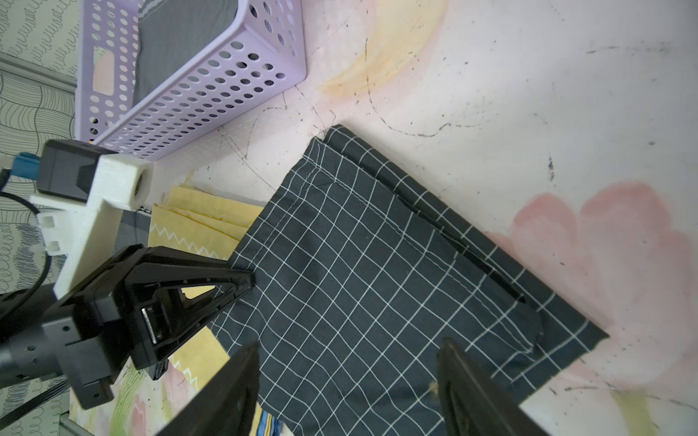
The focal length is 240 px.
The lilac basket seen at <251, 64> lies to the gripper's left.
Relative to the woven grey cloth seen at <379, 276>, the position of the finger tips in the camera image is lower.
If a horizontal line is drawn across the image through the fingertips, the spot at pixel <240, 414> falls below it.
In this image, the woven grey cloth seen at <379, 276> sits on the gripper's right.
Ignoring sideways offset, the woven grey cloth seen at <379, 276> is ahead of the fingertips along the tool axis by 83 mm.
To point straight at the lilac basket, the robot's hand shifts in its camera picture up.
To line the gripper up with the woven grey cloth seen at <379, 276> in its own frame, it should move 24 mm to the right and 34 mm down.
